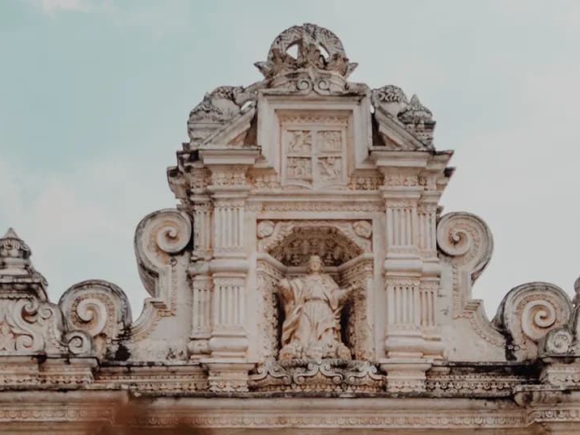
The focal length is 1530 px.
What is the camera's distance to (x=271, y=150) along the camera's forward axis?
16754mm

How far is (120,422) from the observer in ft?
49.6

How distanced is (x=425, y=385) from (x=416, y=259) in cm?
140

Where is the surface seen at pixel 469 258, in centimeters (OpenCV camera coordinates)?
(195, 44, 1654)

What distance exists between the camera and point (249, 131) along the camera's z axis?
1698 cm

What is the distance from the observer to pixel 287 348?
1603 centimetres

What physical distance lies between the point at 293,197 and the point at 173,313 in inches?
71.5

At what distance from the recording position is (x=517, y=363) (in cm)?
1590

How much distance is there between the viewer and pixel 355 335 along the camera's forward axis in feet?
53.8

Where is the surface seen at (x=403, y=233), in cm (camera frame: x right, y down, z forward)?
(122, 17, 1639)

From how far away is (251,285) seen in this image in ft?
53.2

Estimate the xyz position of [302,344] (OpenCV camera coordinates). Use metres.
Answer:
(0.13, 1.34, 16.02)

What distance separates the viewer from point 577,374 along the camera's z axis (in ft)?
51.1

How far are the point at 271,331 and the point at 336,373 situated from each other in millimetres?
1096

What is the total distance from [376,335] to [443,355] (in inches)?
28.9

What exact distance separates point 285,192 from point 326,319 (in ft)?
4.84

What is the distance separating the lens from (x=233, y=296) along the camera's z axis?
16056mm

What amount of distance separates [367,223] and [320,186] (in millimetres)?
658
